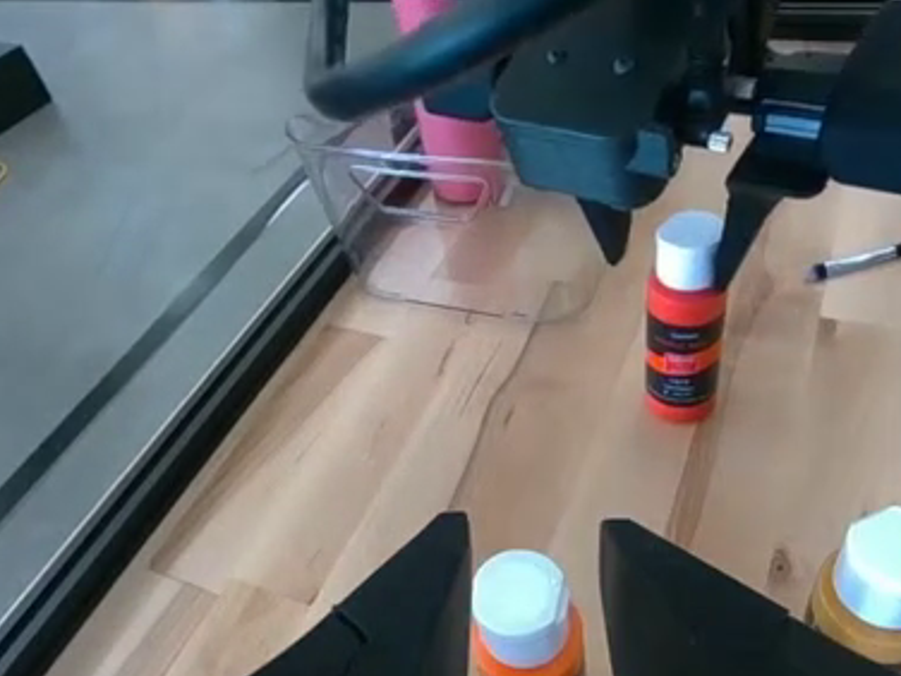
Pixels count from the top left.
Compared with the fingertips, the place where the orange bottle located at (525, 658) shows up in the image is lower.
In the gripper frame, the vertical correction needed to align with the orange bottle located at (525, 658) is 8.3 centimetres down.
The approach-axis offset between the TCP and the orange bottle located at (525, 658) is 8.4 centimetres.
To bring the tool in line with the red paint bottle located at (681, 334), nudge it right.
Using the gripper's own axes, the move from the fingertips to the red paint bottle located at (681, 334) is 8.0 centimetres right, 2.5 centimetres down and 22.1 centimetres forward.
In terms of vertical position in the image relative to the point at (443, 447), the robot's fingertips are further down.
